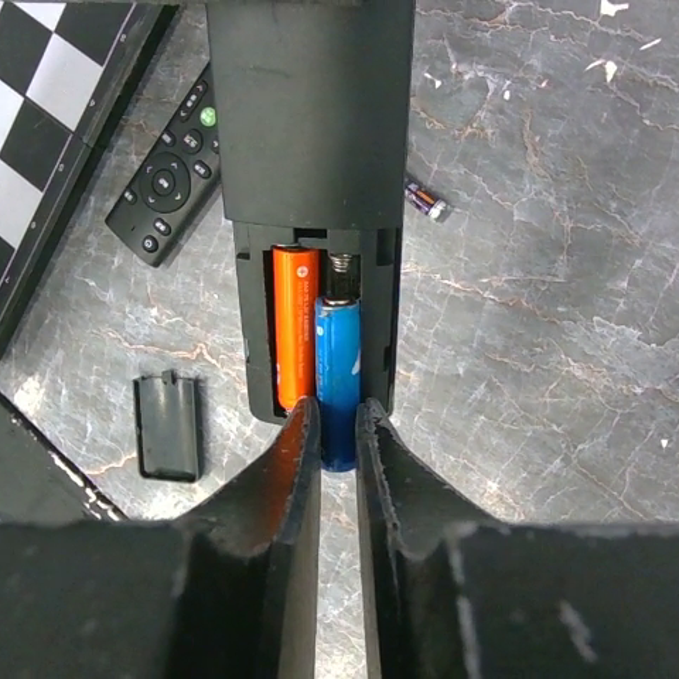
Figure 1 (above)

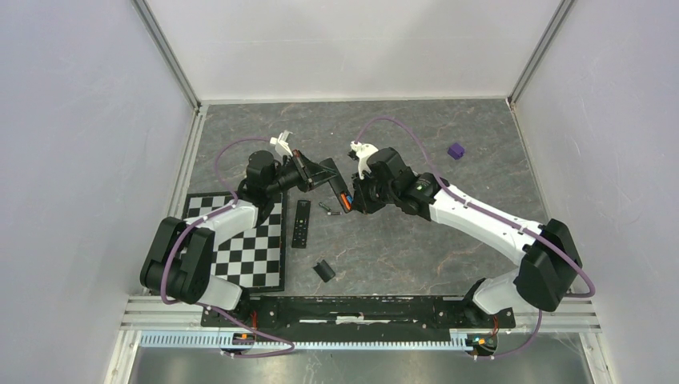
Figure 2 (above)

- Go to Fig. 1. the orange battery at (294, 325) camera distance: 13.4cm
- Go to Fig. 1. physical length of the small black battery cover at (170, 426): 6.0cm
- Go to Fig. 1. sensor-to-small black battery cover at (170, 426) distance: 33.1cm
